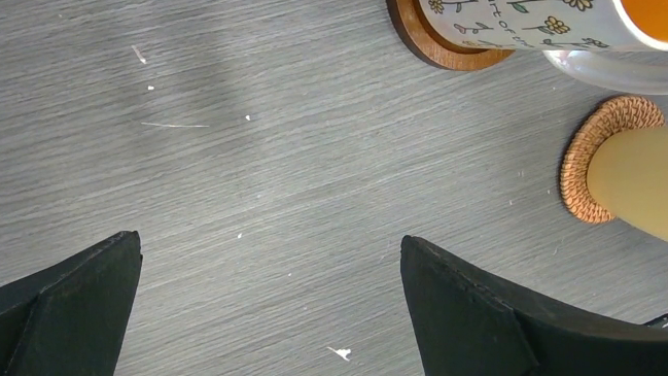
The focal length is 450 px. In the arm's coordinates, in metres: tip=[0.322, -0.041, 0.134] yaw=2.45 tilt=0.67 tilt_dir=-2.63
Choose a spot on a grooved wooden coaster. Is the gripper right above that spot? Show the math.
Grooved wooden coaster: at (445, 55)
Spot straight below the gripper: (217, 169)
Offset right in the picture: about 0.138 m
Offset up in the picture: about 0.065 m
Picture right, in the arm's axes = (cos(yaw), sin(yaw)) = (cos(2.45), sin(2.45)) = (-0.770, 0.638)
Picture up, in the arm's axes = (-sin(yaw), cos(yaw)) = (-0.638, -0.770)
Move = offset right * picture right + offset up * picture up = 0.138 * (-0.770, 0.638) + 0.065 * (-0.638, -0.770) = (-0.148, 0.038) m
Goal = tip + move = (0.322, -0.041) + (-0.148, 0.038) = (0.174, -0.003) m
Distance to move = sqrt((-0.148)^2 + 0.038^2) = 0.153 m
Lined up (within 0.02 m)? 0.153 >= 0.02, so no
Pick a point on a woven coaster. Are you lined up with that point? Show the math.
Woven coaster: at (630, 111)
Spot straight below the gripper: (217, 169)
Offset right in the picture: about 0.309 m
Offset up in the picture: about 0.026 m
Picture right, in the arm's axes = (cos(yaw), sin(yaw)) = (cos(2.45), sin(2.45)) = (-0.770, 0.638)
Picture up, in the arm's axes = (-sin(yaw), cos(yaw)) = (-0.638, -0.770)
Move = offset right * picture right + offset up * picture up = 0.309 * (-0.770, 0.638) + 0.026 * (-0.638, -0.770) = (-0.255, 0.177) m
Goal = tip + move = (0.322, -0.041) + (-0.255, 0.177) = (0.067, 0.136) m
Distance to move = sqrt((-0.255)^2 + 0.177^2) = 0.310 m
Lined up (within 0.02 m)? 0.310 >= 0.02, so no
